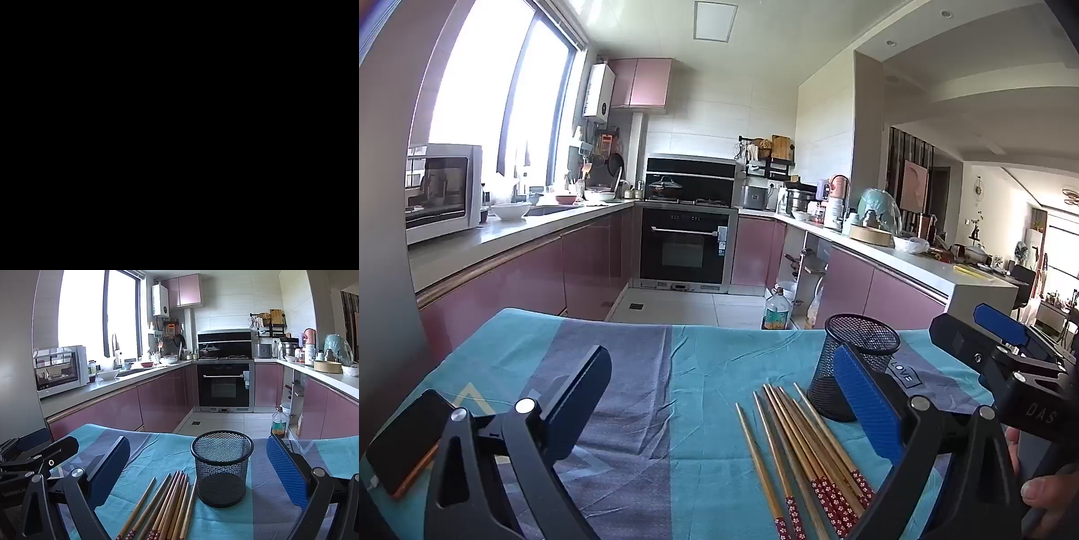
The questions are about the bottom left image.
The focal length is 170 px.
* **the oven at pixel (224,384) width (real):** 0.78m
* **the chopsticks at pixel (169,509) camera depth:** 0.19m
